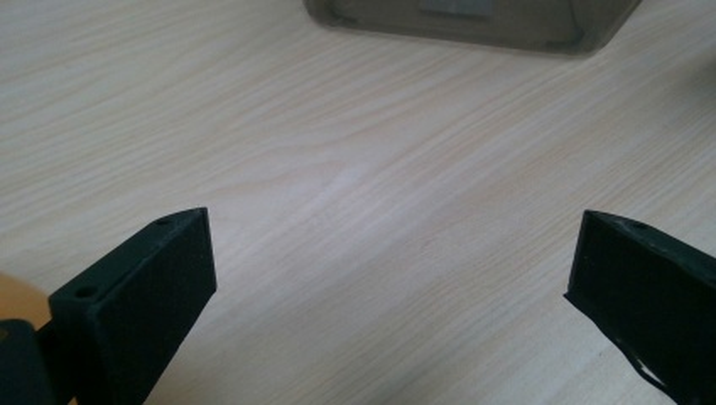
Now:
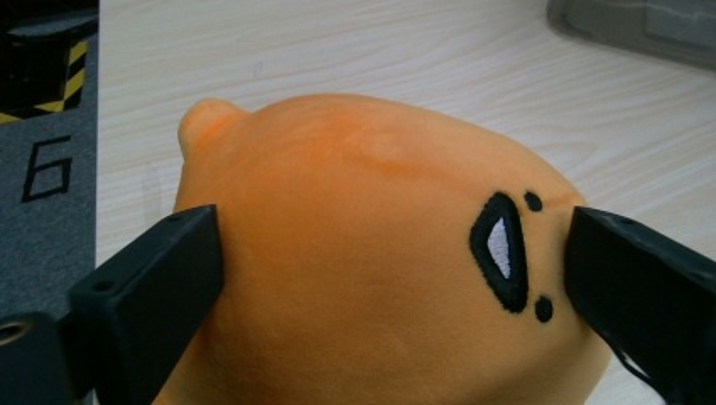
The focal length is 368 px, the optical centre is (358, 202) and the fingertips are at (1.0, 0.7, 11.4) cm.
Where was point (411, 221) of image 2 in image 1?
out of view
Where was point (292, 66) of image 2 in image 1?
out of view
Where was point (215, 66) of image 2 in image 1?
out of view
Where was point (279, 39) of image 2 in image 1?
out of view
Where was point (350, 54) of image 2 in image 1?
[50, 96]
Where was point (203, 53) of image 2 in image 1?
out of view
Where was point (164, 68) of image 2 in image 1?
out of view
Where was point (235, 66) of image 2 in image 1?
out of view
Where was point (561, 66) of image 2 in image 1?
[318, 65]
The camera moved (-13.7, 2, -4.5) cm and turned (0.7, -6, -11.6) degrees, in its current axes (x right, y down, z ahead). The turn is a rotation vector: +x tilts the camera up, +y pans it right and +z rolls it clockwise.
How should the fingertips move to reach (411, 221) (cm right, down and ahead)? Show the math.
In image 1: out of view, so can't triangulate
Depth ≈ 9.0 cm
Right of the camera = (x − centre x) × depth ÷ focal length = (411 − 358) × 9.0 ÷ 368 = 1.3 cm
Down from the camera = (y − centre y) × depth ÷ focal length = (221 − 202) × 9.0 ÷ 368 = 0.5 cm
From the fingertips = (right, down, depth) − fingertips = (1.3, 0.5, 9.0) − (1.0, 0.7, 11.4) = (0.3, -0.2, -2.4) cm
If I closed now, would that point be between the fingertips? yes
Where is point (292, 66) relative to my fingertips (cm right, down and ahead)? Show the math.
In image 1: out of view, so can't triangulate
Depth ≈ 27.3 cm
Right of the camera = (x − centre x) × depth ÷ focal length = (292 − 358) × 27.3 ÷ 368 = -4.9 cm
Down from the camera = (y − centre y) × depth ÷ focal length = (66 − 202) × 27.3 ÷ 368 = -10.1 cm
From the fingertips = (right, down, depth) − fingertips = (-4.9, -10.1, 27.3) − (1.0, 0.7, 11.4) = (-5.9, -10.8, 15.9) cm
If I closed now, would that point be between the fingertips? no
